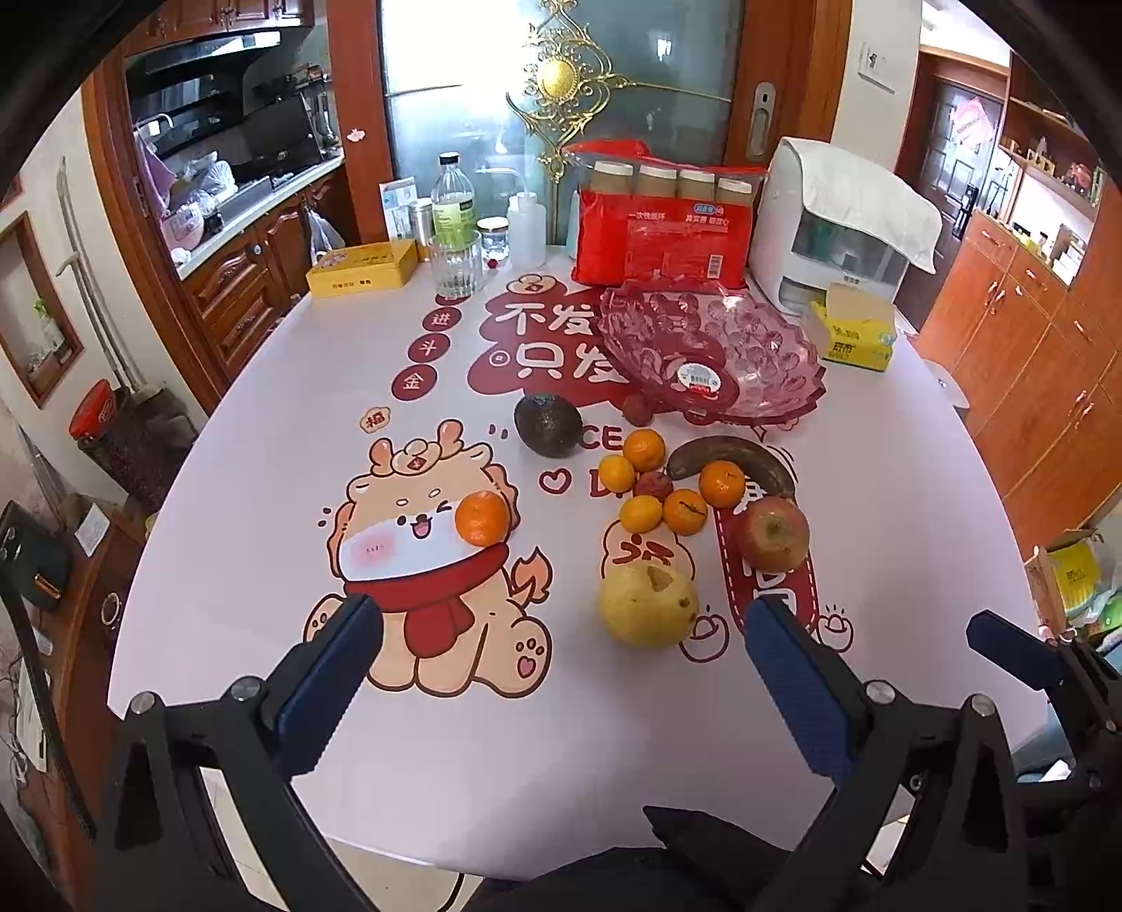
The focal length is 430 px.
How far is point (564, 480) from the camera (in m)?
0.402
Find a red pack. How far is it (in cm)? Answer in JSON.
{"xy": [644, 238], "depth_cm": 55.1}
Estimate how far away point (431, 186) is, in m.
0.641
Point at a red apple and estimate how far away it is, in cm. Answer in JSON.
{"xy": [773, 537], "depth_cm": 31.4}
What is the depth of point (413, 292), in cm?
61.3
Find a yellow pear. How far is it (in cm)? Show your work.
Pixel: (649, 602)
Opposite edges: (598, 604), (698, 604)
Size in pixels = 698 - 598 = 100 px
Real size ≈ 6.9 cm
Depth = focal length * real size / size in pixels = 430 * 6.9 / 100 = 29.7 cm
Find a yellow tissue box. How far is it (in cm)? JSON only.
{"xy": [368, 267], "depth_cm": 59.2}
